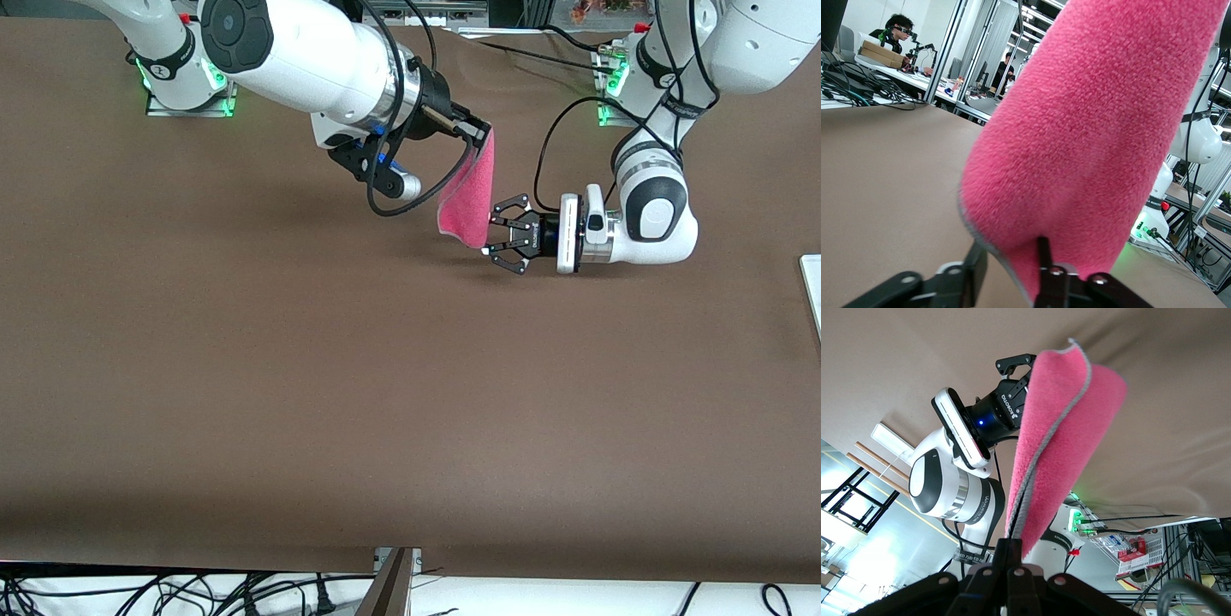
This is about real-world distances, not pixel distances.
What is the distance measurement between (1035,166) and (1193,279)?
0.783 metres

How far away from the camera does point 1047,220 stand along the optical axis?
0.449ft

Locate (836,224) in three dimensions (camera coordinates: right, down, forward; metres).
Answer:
(-0.272, 0.096, 0.349)

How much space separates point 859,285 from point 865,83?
1043 mm

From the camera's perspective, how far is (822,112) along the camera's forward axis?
69.7 centimetres

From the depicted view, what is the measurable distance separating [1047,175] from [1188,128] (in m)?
0.702

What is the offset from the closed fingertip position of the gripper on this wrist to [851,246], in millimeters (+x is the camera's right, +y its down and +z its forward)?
(-224, 56, 161)

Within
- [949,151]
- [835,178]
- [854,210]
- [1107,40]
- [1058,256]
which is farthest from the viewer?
[949,151]

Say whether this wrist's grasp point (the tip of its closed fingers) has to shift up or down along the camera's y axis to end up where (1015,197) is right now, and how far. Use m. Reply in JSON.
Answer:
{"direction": "up", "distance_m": 0.042}

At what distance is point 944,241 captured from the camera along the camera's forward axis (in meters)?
0.407

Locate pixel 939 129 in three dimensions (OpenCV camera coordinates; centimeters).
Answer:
(-36.5, -11.3, 101.9)

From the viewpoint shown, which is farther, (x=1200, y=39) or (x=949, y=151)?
(x=949, y=151)

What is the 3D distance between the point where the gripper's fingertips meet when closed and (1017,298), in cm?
23.1

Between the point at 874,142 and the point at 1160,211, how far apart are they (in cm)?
84.6

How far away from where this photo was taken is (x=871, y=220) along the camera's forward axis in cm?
38.6

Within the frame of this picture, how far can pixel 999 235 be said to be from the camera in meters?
0.127

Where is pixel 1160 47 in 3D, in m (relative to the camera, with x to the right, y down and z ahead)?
(0.069, -0.056, 0.127)

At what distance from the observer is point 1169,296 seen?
53.8 cm

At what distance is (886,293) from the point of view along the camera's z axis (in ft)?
0.323

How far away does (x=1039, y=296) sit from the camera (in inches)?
3.59

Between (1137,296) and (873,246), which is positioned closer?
(1137,296)

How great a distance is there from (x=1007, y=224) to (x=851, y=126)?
0.744m

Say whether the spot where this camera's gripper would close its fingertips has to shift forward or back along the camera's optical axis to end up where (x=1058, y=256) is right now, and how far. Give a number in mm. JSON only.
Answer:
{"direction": "back", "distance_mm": 19}

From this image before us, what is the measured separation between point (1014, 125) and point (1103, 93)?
48 millimetres

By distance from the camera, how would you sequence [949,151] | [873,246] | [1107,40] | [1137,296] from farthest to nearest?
1. [949,151]
2. [873,246]
3. [1107,40]
4. [1137,296]

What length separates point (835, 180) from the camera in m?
0.442

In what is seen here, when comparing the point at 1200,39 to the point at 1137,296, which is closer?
the point at 1137,296
